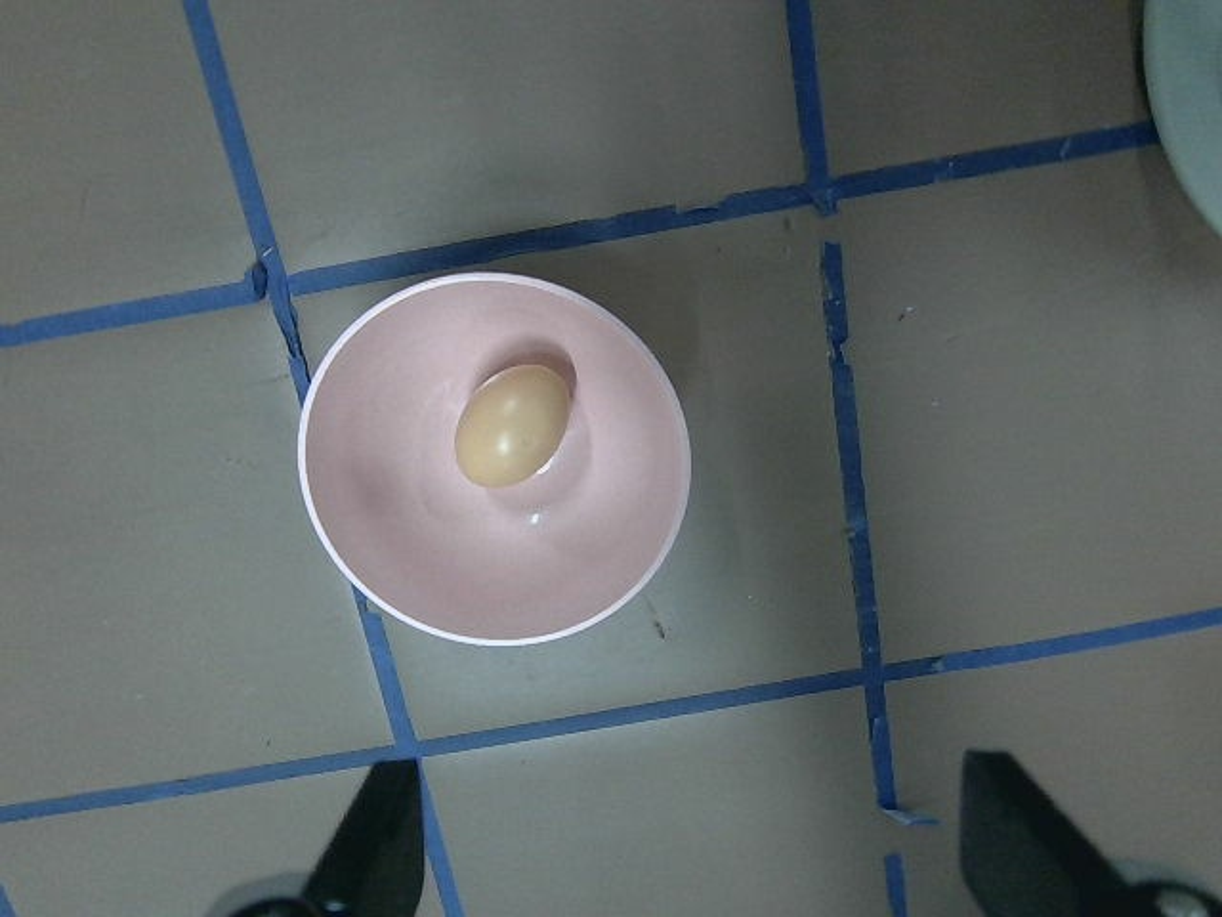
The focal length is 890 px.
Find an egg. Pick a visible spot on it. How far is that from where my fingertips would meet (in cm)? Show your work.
Where the fingertips would meet: at (684, 779), depth ≈ 16.0 cm
Egg: at (516, 419), depth ≈ 36.2 cm
Forward = object depth − fingertip depth = 36.2 − 16.0 = 20.2 cm
Right of the fingertips ≈ -5.3 cm
Down from the fingertips ≈ -7.5 cm
Distance = √(forward² + right² + down²) = √(20.2² + (-5.3)² + (-7.5)²) = 22.2 cm
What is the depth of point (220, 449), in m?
0.407
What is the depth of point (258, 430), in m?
0.404
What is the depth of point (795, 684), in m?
0.448
